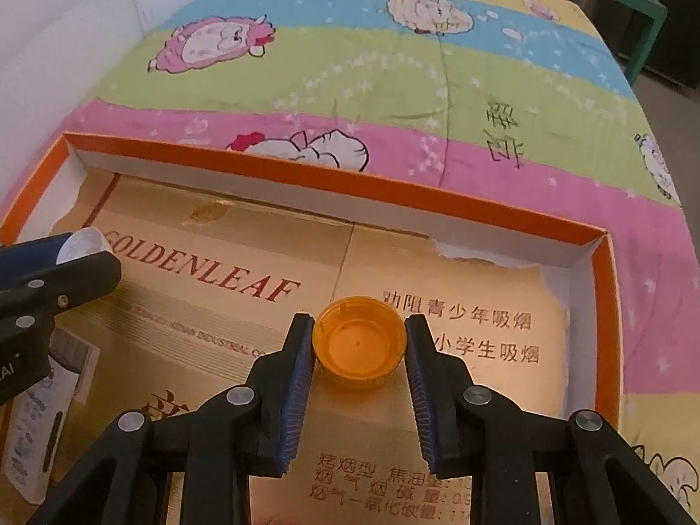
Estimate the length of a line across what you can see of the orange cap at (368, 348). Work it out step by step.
Physical span ≈ 3.0 cm
Edge pixels: (327, 307), (392, 372)
Span in pixels = √((392 - 327)² + (372 - 307)²) = 92 px
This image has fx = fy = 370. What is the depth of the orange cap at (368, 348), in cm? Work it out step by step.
Distance = focal length × physical span / span in pixels = 370 × 3.0 / 92 = 12.1 cm
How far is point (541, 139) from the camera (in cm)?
21.4
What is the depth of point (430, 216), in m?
0.155
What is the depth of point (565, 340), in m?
0.136
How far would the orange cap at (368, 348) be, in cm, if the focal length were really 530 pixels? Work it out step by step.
Distance = focal length × physical span / span in pixels = 530 × 3.0 / 92 = 17.3 cm
